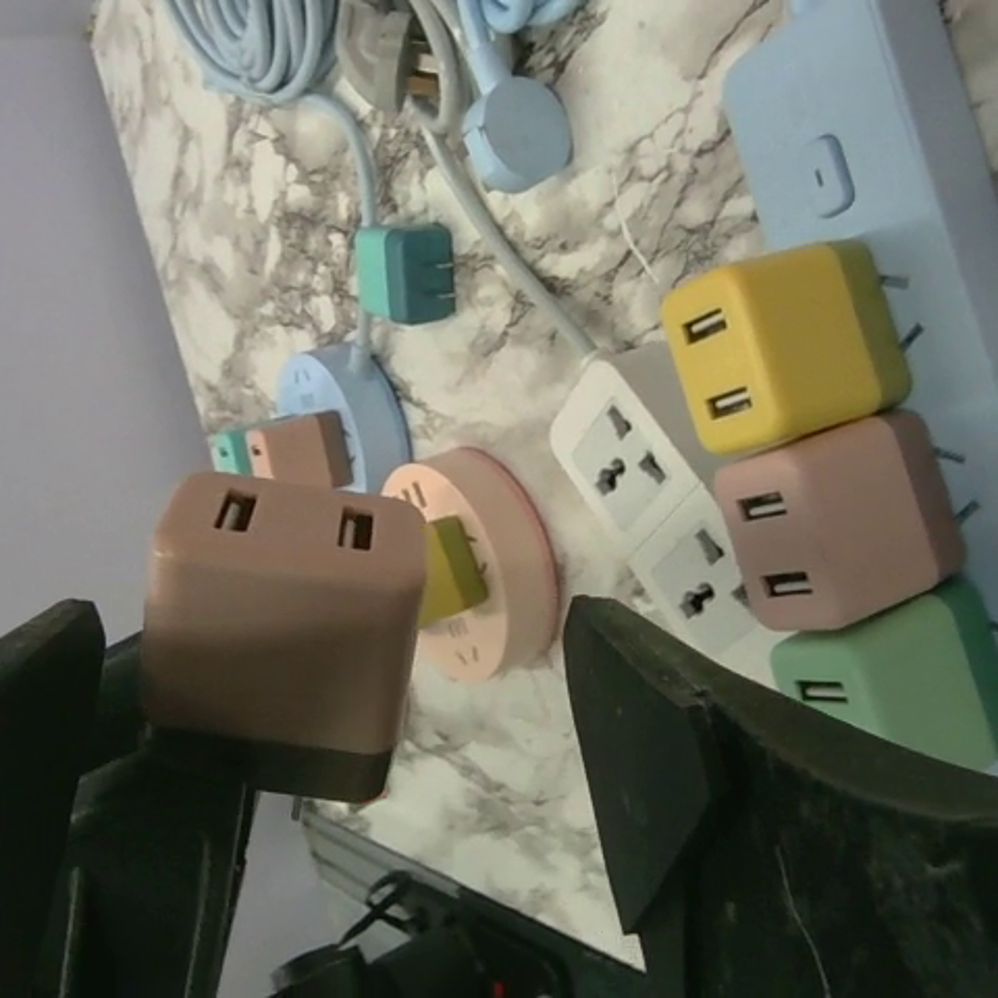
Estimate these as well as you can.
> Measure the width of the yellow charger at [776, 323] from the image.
That'd be about 1.9 in.
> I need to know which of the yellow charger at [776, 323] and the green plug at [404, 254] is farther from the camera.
I think the green plug.
